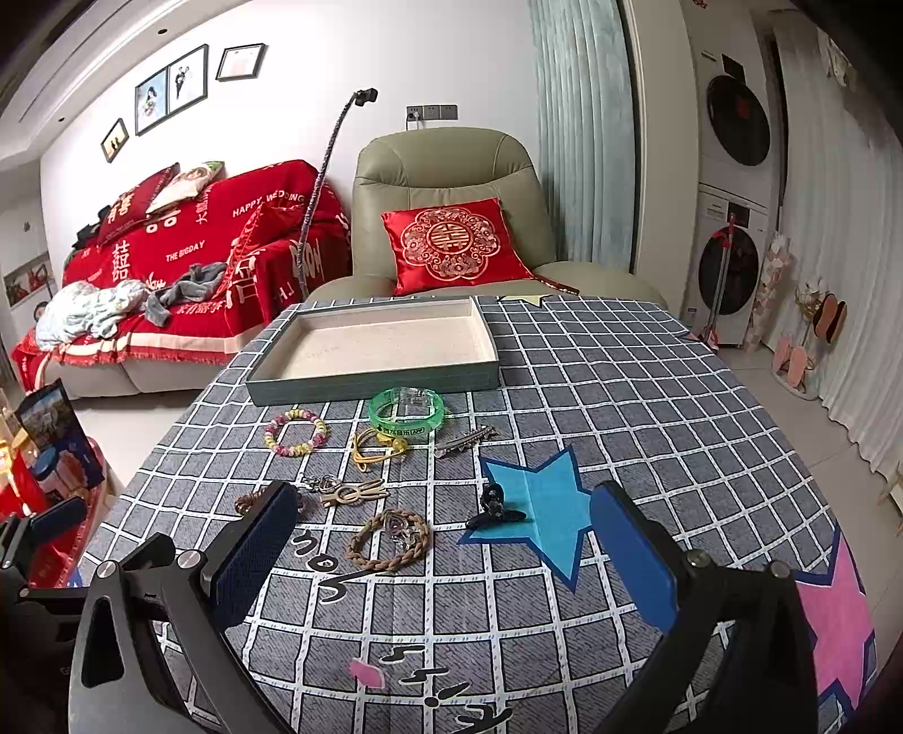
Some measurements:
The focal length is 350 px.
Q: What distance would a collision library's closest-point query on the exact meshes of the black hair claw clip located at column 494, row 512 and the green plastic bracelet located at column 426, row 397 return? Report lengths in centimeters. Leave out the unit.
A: 8.9
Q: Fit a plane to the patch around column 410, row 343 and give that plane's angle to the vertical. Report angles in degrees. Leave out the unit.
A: 89
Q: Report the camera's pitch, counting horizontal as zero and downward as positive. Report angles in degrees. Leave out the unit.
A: 31
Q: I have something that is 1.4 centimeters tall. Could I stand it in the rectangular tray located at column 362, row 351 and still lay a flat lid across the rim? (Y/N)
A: Y
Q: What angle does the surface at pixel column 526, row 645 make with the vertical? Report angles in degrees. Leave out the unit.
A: 90
